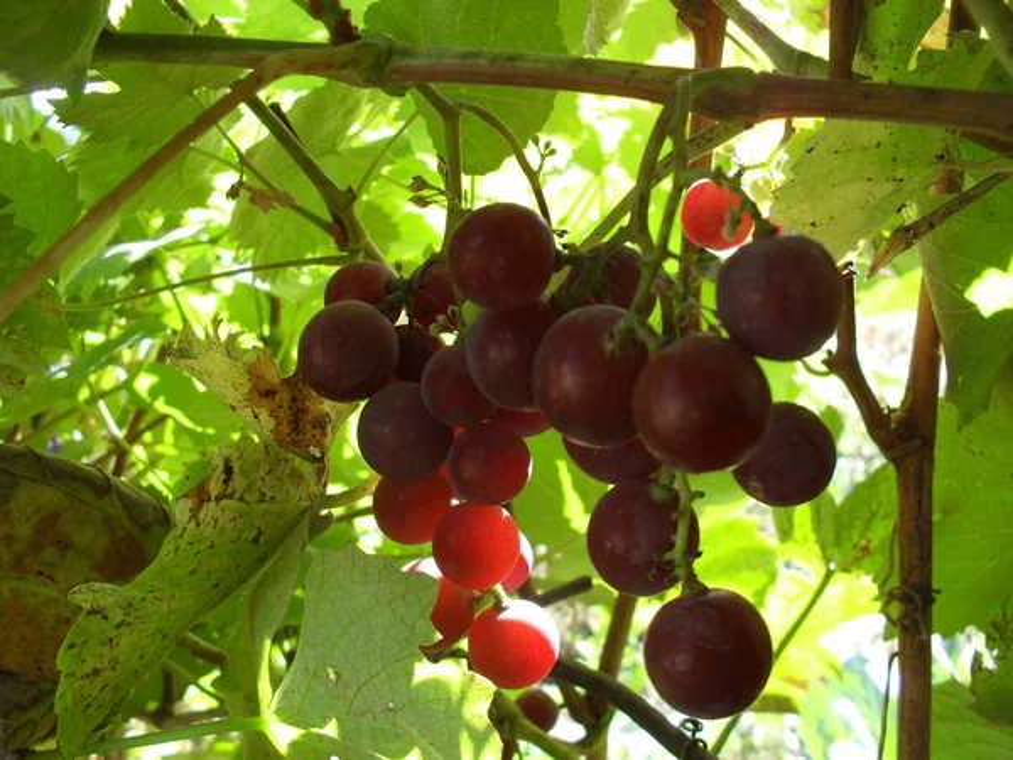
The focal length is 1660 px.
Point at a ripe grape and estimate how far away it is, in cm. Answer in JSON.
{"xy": [703, 404], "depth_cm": 22.9}
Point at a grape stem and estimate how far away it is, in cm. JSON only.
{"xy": [515, 151], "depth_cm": 31.0}
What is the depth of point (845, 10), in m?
0.328
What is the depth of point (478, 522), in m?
0.320
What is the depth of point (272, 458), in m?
0.325
